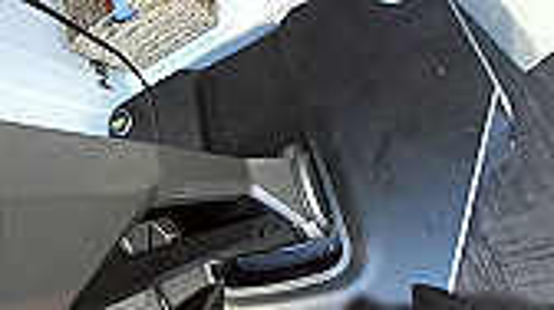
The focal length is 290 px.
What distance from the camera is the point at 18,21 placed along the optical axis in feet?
2.001

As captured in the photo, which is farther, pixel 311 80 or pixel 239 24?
pixel 239 24

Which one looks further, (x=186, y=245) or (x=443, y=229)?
(x=443, y=229)

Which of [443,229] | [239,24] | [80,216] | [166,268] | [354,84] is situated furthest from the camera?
[239,24]

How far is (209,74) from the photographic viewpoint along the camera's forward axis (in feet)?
1.968

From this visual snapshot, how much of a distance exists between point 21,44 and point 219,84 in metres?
0.423

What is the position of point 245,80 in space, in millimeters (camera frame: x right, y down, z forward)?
(-45, -147, 552)

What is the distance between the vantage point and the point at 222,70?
1.930 ft

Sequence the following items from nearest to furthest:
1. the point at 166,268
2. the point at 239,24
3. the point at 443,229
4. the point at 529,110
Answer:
1. the point at 166,268
2. the point at 443,229
3. the point at 529,110
4. the point at 239,24

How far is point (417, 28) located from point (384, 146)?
0.175 m

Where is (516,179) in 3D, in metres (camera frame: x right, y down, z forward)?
(0.499, 0.045, 0.578)

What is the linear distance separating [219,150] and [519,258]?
24.65 inches

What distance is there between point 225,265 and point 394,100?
346 mm

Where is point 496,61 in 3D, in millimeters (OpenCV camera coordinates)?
(474, -202, 597)

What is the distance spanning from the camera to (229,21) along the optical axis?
2.488 ft

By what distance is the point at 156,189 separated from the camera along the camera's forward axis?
15.6 cm

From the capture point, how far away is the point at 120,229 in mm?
128

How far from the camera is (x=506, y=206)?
1.908 feet

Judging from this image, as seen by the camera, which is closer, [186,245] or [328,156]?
[186,245]

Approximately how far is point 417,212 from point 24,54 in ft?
2.567

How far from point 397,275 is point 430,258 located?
4.4 centimetres

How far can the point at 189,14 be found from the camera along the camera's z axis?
2.263 ft

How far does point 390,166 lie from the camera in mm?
380
